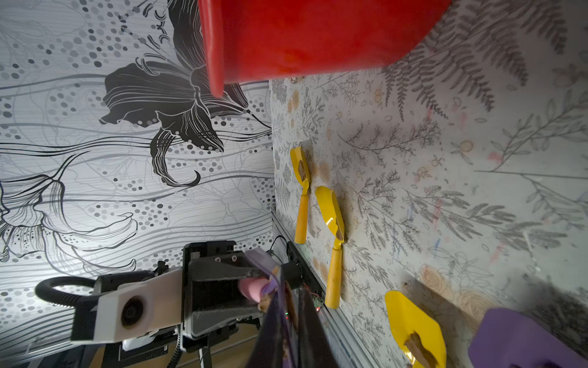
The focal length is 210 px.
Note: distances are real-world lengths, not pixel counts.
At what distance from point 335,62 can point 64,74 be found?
2.351 feet

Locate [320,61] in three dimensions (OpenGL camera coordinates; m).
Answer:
(0.023, 0.091, -0.165)

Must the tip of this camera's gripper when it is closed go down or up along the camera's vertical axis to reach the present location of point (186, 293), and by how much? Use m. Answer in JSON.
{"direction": "down", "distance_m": 0.056}

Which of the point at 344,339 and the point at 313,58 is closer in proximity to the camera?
the point at 313,58

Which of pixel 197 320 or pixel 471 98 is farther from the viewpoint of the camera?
pixel 197 320

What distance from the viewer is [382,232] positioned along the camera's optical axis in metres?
0.258

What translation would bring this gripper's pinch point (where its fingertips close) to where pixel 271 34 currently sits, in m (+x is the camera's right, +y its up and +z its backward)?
(-0.013, 0.134, -0.029)

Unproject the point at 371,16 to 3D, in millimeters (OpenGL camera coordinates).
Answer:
(54, 106, -140)

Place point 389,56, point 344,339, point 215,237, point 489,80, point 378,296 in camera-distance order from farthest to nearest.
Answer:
point 215,237
point 344,339
point 378,296
point 389,56
point 489,80

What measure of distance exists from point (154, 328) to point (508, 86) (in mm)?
321

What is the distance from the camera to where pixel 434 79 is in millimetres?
177

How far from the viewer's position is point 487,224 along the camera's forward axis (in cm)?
15.4

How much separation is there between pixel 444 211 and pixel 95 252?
90.2 centimetres

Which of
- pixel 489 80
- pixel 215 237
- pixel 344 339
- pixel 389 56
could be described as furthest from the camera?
pixel 215 237

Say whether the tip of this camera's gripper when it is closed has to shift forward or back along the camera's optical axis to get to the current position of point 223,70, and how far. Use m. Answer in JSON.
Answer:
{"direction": "forward", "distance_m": 0.032}

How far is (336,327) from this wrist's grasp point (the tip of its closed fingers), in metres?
0.395

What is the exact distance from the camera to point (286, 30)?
125 millimetres

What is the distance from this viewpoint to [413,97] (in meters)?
0.197

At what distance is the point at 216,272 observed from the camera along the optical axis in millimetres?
204

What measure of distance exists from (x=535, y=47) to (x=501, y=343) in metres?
0.181

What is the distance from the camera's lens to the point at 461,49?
156mm

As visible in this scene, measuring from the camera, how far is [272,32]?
123mm

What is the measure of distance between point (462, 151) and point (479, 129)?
19 millimetres

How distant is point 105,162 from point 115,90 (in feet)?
0.632

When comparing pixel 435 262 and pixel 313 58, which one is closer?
pixel 313 58

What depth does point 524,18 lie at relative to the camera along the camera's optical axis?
0.124m

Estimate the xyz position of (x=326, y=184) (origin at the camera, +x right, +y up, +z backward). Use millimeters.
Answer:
(65, -1, -378)
